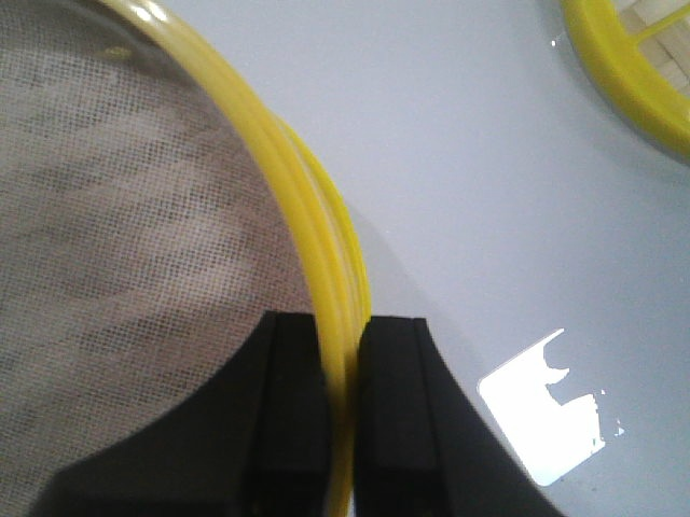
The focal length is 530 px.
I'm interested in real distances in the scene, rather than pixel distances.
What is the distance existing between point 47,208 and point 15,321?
1.38 inches

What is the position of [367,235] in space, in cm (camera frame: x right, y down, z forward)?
(1.0, 0.0, 25.8)

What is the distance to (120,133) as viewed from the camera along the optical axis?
15.6cm

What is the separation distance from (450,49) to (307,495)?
252mm

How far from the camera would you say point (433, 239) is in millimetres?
259

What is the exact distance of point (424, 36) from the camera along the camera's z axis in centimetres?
27.8

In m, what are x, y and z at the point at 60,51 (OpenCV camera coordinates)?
(-0.081, -0.052, 0.151)

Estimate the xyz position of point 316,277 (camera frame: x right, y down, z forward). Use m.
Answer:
(-0.006, 0.008, 0.101)

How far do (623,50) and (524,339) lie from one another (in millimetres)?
149

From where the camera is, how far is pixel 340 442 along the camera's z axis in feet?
0.32

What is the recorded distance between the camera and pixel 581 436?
0.808 ft

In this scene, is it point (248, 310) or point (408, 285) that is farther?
point (408, 285)

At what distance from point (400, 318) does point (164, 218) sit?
8.2 cm

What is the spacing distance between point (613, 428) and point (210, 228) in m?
0.21

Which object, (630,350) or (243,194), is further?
(630,350)

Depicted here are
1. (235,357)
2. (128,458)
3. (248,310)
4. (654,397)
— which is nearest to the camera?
(128,458)

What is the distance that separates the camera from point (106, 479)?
0.204ft

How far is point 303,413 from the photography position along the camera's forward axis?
8.2 cm

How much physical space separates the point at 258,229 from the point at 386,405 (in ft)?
0.27

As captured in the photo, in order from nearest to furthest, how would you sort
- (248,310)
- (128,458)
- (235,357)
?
(128,458) → (235,357) → (248,310)

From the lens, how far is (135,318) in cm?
15.6

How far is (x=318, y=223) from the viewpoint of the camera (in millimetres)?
103
